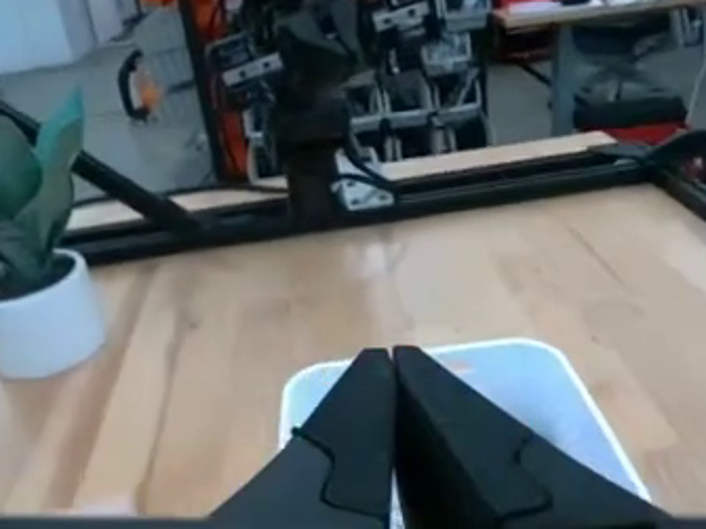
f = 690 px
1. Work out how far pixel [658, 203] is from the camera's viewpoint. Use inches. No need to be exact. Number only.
27
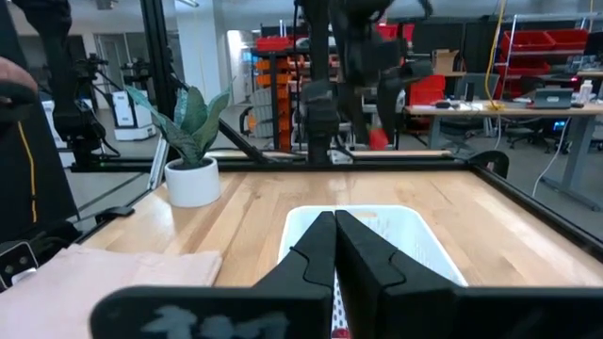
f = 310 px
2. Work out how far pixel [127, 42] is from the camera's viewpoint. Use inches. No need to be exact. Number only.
167
